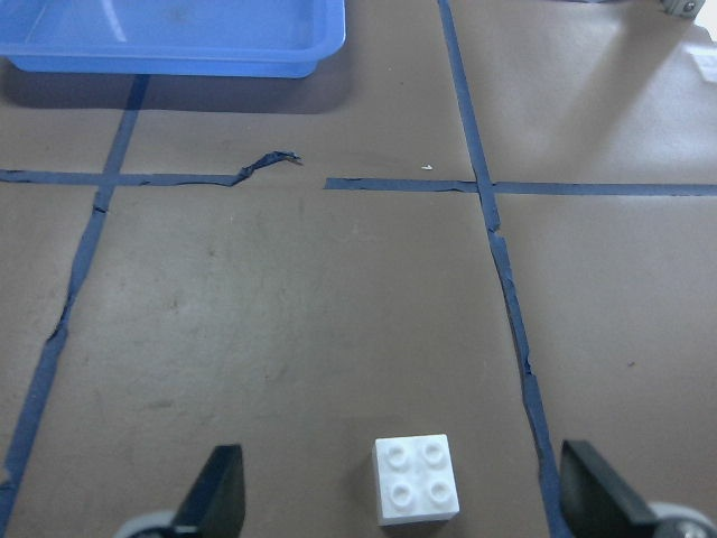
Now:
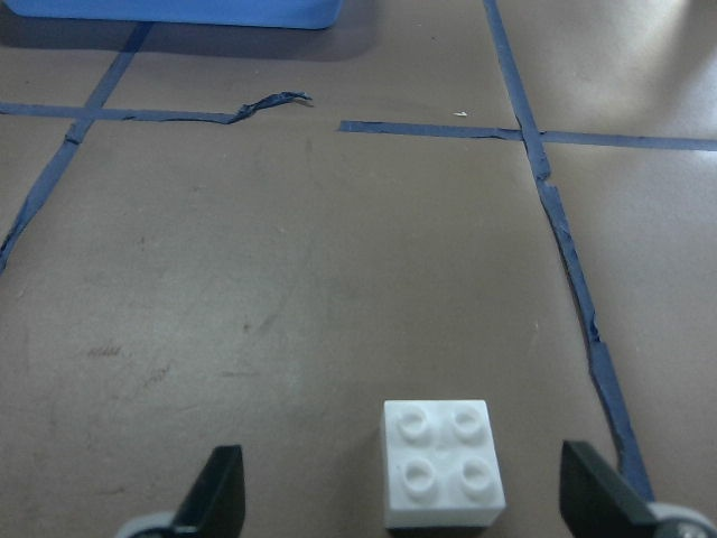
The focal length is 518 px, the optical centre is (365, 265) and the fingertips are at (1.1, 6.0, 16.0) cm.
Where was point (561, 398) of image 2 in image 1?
[501, 423]
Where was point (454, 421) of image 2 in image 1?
[424, 453]
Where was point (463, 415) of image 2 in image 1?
[430, 447]
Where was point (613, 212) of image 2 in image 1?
[548, 259]
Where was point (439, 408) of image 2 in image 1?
[414, 443]
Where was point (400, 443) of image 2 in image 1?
[388, 470]
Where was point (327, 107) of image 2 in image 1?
[314, 164]
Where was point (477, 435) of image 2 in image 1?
[441, 462]
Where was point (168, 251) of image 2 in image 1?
[197, 314]
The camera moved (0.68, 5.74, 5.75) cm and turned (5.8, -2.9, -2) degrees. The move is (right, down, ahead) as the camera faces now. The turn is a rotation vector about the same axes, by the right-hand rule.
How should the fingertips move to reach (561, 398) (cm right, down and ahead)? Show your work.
Same point in image 1: (501, 423)
Lens distortion: small
Corrected for the turn = (501, 423) rotated by (-5.8, 2.9, 2) degrees = (528, 491)
Disparity in y = 491 - 398 = 93 px
Pixels from centre = 491 - 265 = 226 px
Depth = (focal length * move down - pixels from centre * move ahead) / disparity = (518 * 5.74 - 226 * 5.75) / 93 = (2973.32 - 1299.5) / 93 = 1673.82 / 93 = 18.0 cm
Right of the camera = (x - centre x) * depth / focal length = (561 - 365) * 18.0 / 518 = 6.8 cm
Down from the camera = (y - centre y) * depth / focal length = (398 - 265) * 18.0 / 518 = 4.6 cm
From the fingertips = (right, down, depth) - fingertips = (6.8, 4.6, 18.0) - (1.1, 6.0, 16.0) = (5.7, -1.4, 2.0) cm
Is that point where the fingertips would close? no
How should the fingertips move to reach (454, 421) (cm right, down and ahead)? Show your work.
Same point in image 1: (424, 453)
Lens distortion: small
Corrected for the turn = (424, 453) rotated by (-5.8, 2.9, 2) degrees = (446, 519)
Disparity in y = 519 - 421 = 98 px
Pixels from centre = 519 - 265 = 254 px
Depth = (focal length * move down - pixels from centre * move ahead) / disparity = (518 * 5.74 - 254 * 5.75) / 98 = (2973.32 - 1460.5) / 98 = 1512.82 / 98 = 15.4 cm
Right of the camera = (x - centre x) * depth / focal length = (454 - 365) * 15.4 / 518 = 2.6 cm
Down from the camera = (y - centre y) * depth / focal length = (421 - 265) * 15.4 / 518 = 4.6 cm
From the fingertips = (right, down, depth) - fingertips = (2.6, 4.6, 15.4) - (1.1, 6.0, 16.0) = (1.5, -1.4, -0.6) cm
Is that point where the fingertips would close? maybe
